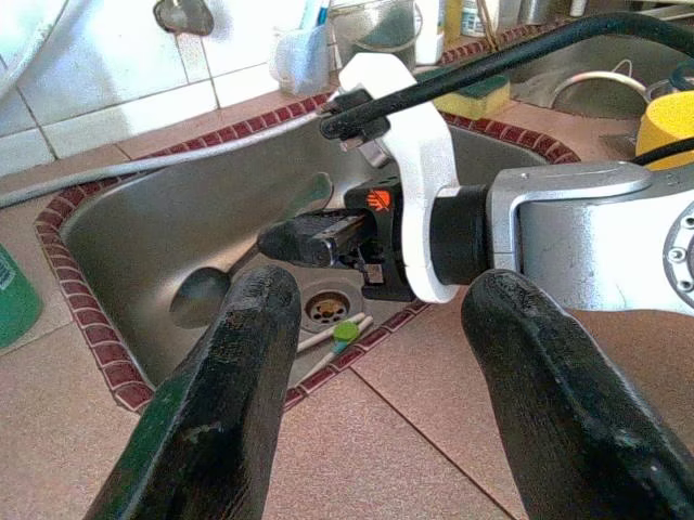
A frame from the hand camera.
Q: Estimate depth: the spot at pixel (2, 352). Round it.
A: That's 25 cm.
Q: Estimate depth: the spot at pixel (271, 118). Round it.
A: That's 52 cm.
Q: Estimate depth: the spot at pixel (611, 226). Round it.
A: That's 16 cm.
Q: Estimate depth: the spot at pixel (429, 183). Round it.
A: That's 20 cm.
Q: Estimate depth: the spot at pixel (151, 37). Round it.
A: That's 46 cm.
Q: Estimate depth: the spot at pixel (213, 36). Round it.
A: That's 51 cm.
